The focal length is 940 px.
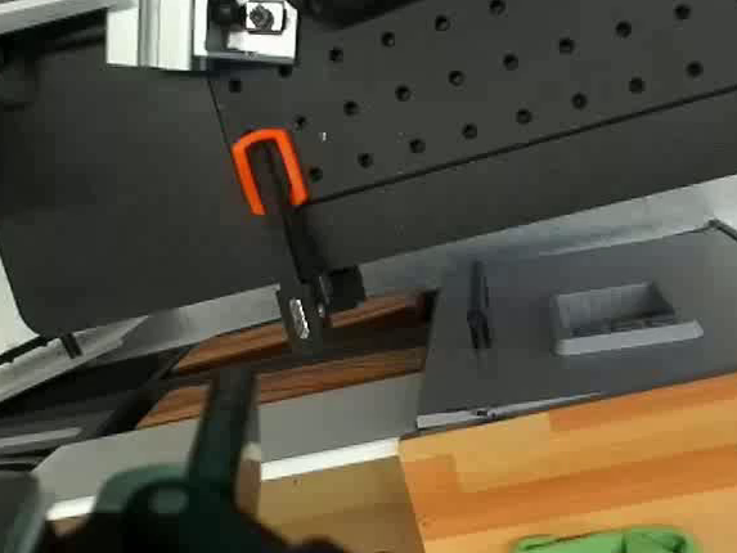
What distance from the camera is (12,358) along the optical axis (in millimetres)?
1160

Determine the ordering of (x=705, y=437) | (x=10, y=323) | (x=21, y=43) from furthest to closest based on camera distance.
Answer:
(x=10, y=323) → (x=705, y=437) → (x=21, y=43)

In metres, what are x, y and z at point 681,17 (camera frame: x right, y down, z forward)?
(0.140, -0.116, 0.428)

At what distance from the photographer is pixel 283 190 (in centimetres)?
45.5

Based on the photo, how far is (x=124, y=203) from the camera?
1.603 feet

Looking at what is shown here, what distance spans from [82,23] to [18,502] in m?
0.400

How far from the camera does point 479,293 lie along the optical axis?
0.924 m

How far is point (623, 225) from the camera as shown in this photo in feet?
3.735

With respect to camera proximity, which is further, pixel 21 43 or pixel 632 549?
pixel 632 549

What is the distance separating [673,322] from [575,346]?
8.3 cm

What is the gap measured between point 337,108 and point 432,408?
281 millimetres

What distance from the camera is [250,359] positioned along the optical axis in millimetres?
1002

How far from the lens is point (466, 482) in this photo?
2.105ft

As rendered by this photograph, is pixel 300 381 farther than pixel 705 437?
Yes

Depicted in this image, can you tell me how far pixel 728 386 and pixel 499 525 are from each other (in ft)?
0.581

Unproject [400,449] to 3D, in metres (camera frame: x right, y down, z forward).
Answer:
(0.022, 0.120, 0.649)

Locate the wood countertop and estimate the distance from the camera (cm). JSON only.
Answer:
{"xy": [609, 471], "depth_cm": 62.1}

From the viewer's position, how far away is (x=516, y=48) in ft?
1.415
